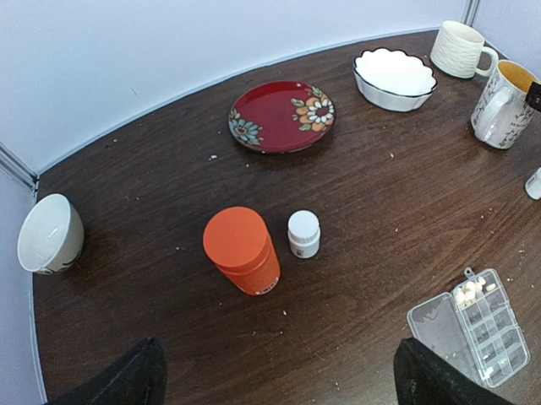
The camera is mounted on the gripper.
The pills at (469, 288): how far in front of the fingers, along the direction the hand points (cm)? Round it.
about 14 centimetres

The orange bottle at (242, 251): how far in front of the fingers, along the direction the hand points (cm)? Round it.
about 12 centimetres

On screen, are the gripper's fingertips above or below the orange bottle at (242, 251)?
below

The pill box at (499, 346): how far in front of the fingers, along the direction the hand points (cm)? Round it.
about 9 centimetres

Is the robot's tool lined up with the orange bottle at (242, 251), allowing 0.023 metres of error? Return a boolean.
false

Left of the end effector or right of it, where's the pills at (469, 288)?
right

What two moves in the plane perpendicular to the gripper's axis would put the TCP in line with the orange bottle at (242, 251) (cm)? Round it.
3 centimetres to the left, then 3 centimetres down

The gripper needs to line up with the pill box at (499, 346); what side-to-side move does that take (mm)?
246 millimetres to the right

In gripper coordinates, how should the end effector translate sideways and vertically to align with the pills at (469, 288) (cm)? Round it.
21 centimetres to the right, then 10 centimetres down

